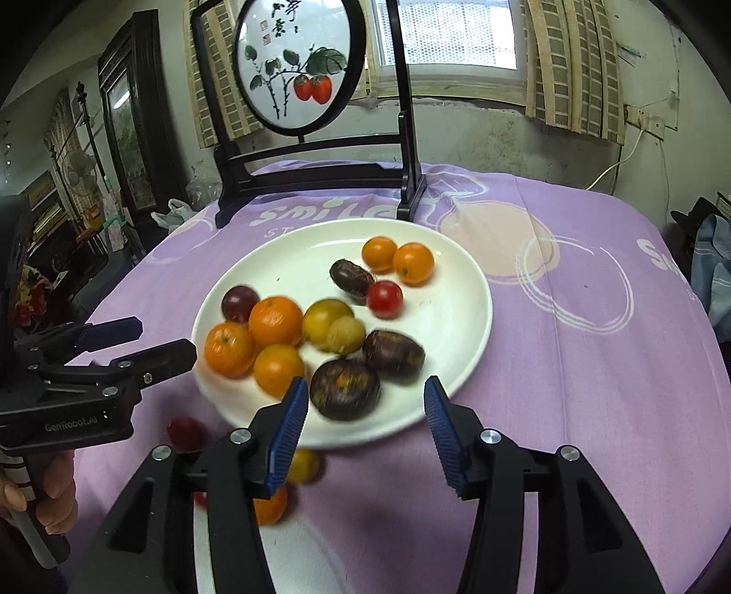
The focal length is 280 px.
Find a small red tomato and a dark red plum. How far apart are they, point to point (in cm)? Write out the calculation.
Small red tomato: pixel (385, 299), depth: about 22.0 cm
Dark red plum: pixel (239, 302), depth: about 22.7 cm
Gap across the image: about 12.5 cm
Depth gap = 22.7 - 22.0 = 0.7 cm
Straight-line distance = sqrt(gap across the image^2 + depth gap^2) = sqrt(12.5^2 + 0.7^2) = 12.5 cm
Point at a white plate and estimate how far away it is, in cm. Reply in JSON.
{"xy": [462, 293], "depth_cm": 23.0}
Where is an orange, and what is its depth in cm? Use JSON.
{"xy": [270, 505], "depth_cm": 12.2}
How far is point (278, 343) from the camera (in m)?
0.203
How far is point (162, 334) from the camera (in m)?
0.267
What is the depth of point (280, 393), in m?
0.176
